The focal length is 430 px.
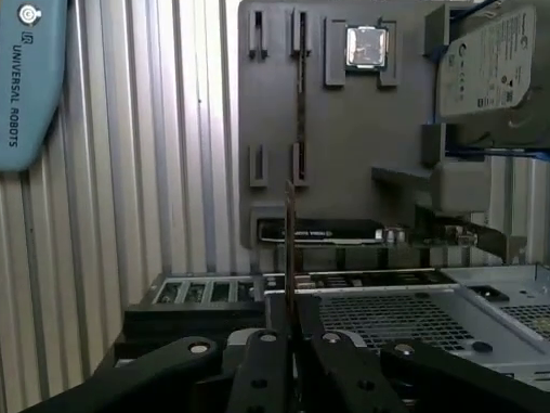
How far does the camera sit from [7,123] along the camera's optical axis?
0.32 meters

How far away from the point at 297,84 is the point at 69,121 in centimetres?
19.6

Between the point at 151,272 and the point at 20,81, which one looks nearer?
the point at 20,81

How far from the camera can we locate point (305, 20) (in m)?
0.35

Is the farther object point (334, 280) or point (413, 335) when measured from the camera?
point (334, 280)

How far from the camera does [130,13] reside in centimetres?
34.7

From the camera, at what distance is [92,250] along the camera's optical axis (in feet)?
1.23

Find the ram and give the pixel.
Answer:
(289, 241)

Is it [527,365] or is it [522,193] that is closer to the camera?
[527,365]

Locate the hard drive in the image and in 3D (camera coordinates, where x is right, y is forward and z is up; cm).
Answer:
[497,65], at (14.7, 28.2, 9.3)

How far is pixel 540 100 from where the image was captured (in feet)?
0.81

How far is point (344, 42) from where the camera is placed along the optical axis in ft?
1.15

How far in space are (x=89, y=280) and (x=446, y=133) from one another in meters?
0.33

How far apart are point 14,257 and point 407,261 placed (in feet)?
1.16

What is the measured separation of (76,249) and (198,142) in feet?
0.47

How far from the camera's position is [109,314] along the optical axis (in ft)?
1.26

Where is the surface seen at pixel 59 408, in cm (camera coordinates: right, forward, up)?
(-4.2, 8.2, -3.9)

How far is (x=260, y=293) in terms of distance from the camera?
1.104 feet

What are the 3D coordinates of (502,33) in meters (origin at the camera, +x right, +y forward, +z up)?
(0.147, 0.275, 0.112)
